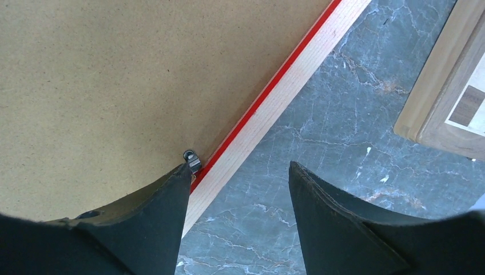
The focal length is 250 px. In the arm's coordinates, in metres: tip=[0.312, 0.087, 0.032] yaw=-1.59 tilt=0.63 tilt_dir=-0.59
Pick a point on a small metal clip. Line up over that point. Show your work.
Small metal clip: at (191, 157)
Where the gripper would land: (232, 158)
Error right in the picture ≈ -0.026 m
Error up in the picture ≈ 0.003 m
Picture right, in the arm's axes = (cos(yaw), sin(yaw)) = (cos(-1.59), sin(-1.59)) = (-0.019, -1.000)
Picture up, in the arm's axes = (-sin(yaw), cos(yaw)) = (1.000, -0.019)
Move = error right × picture right + error up × picture up = -0.026 × (-0.019, -1.000) + 0.003 × (1.000, -0.019) = (0.003, 0.026) m
Goal = tip + move = (0.312, 0.087) + (0.003, 0.026) = (0.315, 0.113) m
Distance to move = √(0.003² + 0.026²) = 0.026 m
Already lined up (within 0.02 m)? 0.026 ≥ 0.02, so no
